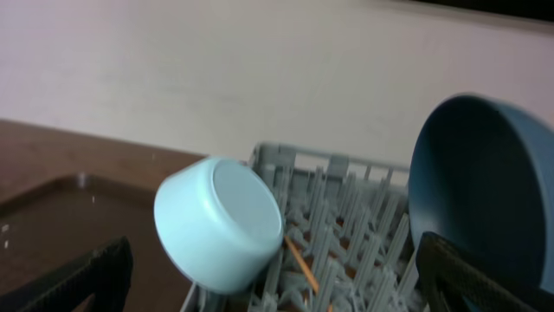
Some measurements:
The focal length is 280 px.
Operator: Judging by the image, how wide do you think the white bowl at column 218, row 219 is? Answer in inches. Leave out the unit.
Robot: 4.1
